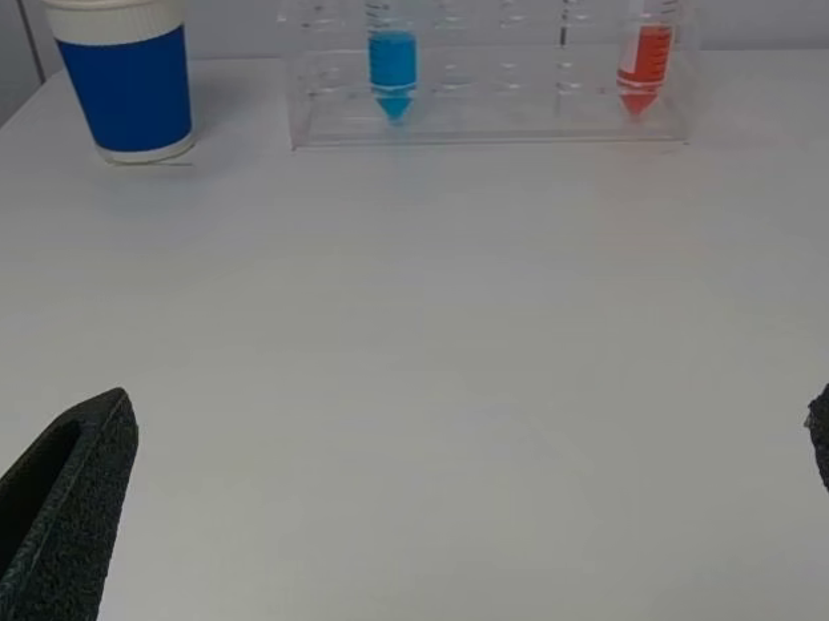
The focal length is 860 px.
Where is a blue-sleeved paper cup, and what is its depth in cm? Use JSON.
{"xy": [113, 7], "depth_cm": 43.9}
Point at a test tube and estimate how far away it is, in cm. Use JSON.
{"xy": [391, 40], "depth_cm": 50.0}
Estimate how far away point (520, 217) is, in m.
0.447
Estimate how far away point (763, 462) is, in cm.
30.3
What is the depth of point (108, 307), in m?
0.391
